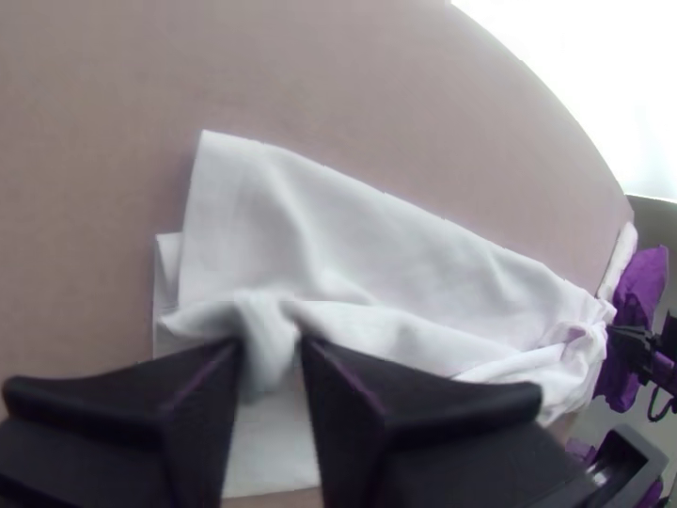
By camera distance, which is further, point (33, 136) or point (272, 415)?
point (272, 415)

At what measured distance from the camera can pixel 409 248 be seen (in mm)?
175

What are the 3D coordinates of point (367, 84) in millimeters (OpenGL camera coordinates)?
(20, 95, -167)

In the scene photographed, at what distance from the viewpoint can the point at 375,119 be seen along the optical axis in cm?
17.2

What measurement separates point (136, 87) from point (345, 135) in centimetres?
10.8

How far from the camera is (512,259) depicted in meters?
0.23

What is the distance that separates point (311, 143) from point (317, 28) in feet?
0.23

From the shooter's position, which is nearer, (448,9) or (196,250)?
(196,250)

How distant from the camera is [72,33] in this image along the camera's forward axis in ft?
0.30

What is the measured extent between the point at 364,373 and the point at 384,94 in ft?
0.52

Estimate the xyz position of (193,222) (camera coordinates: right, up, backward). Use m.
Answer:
(-0.059, 0.013, -0.123)

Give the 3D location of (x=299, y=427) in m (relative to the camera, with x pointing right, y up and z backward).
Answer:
(-0.020, -0.108, -0.180)

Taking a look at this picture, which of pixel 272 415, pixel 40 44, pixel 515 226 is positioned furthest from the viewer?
pixel 515 226

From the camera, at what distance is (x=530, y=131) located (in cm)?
24.9

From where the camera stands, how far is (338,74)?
158mm

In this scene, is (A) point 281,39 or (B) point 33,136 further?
(A) point 281,39

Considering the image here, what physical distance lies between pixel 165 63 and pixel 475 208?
21.1cm

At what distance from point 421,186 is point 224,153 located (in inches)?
4.71

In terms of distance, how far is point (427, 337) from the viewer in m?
0.18

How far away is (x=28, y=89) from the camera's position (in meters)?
0.09

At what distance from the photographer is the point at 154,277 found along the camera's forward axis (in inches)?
5.18

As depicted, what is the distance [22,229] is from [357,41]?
0.20 meters

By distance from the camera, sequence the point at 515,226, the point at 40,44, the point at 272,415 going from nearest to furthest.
the point at 40,44
the point at 272,415
the point at 515,226
